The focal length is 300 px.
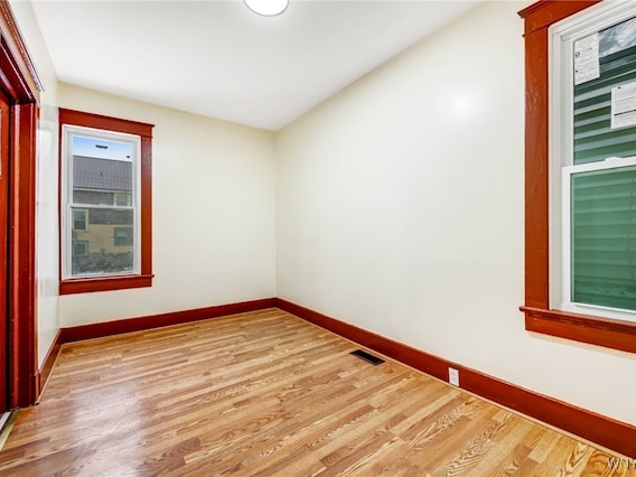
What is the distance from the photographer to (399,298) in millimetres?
2599

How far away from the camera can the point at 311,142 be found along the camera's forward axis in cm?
371

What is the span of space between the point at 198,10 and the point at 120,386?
2749mm

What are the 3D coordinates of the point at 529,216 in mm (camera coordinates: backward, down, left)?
(-1791, -131, -1266)

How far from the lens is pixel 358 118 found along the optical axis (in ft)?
9.80

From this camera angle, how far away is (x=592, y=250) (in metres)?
1.66

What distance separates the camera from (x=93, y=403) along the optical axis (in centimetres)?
198

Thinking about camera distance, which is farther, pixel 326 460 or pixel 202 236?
pixel 202 236

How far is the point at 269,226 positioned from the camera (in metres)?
4.44

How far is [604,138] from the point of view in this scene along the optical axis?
1.62 metres

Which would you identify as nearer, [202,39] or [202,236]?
[202,39]

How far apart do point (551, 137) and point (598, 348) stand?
3.89 feet

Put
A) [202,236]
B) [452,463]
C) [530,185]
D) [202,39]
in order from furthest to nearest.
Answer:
[202,236] > [202,39] > [530,185] > [452,463]

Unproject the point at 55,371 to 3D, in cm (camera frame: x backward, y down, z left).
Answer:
(-240, 108, 214)

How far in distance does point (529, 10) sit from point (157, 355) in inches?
150

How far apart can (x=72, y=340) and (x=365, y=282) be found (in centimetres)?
304

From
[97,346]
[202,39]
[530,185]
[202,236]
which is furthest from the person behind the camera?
[202,236]

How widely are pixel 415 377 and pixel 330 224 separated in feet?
5.81

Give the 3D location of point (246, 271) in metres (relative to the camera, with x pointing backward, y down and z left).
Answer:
(-4.20, 0.47, 1.01)

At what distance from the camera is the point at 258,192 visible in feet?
14.1

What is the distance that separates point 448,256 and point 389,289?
66 centimetres

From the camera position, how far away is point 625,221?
1558 mm

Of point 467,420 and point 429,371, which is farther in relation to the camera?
point 429,371
